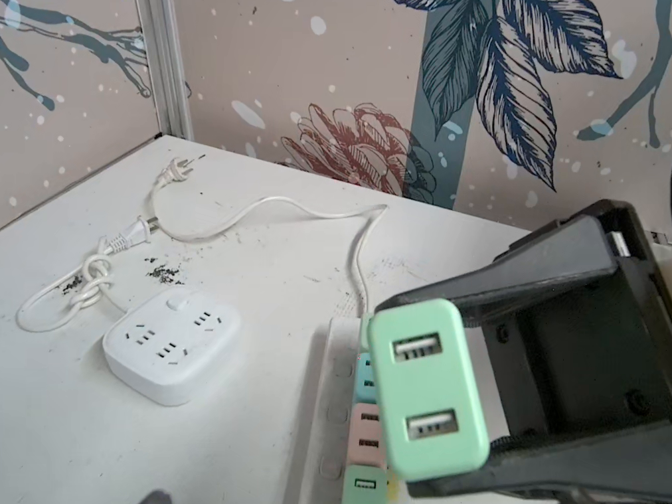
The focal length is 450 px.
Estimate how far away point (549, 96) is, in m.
0.59
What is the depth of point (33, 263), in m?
0.49
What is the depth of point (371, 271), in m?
0.54
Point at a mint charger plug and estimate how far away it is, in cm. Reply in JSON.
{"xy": [426, 387], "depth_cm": 11.3}
